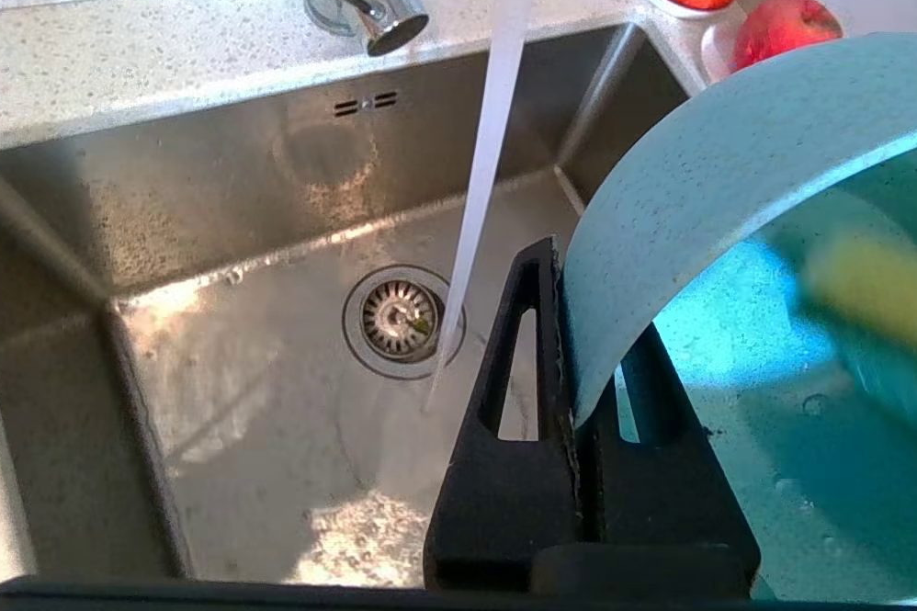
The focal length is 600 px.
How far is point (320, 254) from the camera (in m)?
0.554
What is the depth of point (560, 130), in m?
0.603
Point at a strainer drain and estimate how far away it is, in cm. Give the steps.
Location: (393, 311)
Opposite edges: (382, 373), (402, 265)
Span in pixels = √((402 - 382)² + (373 - 265)²) = 110 px
Actual span ≈ 10.5 cm
Distance from the camera = focal length · actual span / span in pixels = 600 · 10.5 / 110 = 57.3 cm
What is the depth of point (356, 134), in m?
0.462
